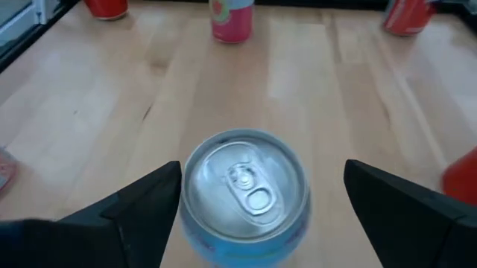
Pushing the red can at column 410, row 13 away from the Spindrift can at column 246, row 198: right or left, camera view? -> Right
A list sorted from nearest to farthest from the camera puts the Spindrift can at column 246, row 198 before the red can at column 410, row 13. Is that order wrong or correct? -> Correct
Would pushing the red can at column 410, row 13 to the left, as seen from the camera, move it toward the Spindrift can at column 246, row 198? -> Yes
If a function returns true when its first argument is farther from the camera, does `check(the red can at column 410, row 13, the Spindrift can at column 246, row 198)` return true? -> Yes
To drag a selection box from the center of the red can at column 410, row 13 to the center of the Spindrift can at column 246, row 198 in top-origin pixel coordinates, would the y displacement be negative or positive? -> Positive
